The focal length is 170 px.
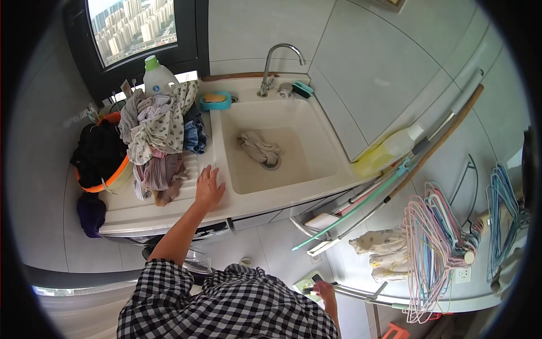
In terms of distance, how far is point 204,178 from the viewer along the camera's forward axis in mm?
506

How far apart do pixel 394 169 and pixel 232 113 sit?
0.781 metres

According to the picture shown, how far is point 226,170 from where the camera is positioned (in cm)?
58.2

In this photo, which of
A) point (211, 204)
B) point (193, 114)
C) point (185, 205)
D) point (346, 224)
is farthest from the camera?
point (346, 224)

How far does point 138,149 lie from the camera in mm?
410

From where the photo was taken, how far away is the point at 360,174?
636mm

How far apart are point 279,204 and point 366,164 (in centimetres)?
36.7

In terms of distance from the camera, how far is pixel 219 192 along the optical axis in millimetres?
498

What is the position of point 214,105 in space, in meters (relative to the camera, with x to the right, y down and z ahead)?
(-0.248, -0.274, 0.693)

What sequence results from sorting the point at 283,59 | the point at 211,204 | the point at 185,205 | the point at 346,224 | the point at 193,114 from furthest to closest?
the point at 346,224 → the point at 283,59 → the point at 193,114 → the point at 185,205 → the point at 211,204

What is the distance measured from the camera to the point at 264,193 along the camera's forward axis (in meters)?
0.583

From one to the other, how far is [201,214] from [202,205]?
28 millimetres

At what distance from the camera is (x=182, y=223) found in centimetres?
38.4

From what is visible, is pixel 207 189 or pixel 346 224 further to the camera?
pixel 346 224

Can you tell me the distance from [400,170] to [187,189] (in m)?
0.796

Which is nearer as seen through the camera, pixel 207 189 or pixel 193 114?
pixel 207 189

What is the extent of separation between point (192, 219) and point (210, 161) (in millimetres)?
247

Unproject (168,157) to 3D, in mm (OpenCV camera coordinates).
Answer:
(-336, -37, 497)

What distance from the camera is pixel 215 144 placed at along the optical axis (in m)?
0.629

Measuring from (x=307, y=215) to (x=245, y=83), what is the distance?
1.107 m

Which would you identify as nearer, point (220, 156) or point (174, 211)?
point (174, 211)

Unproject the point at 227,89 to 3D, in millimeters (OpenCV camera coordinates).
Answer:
(-207, -374, 736)

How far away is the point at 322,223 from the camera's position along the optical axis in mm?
1149
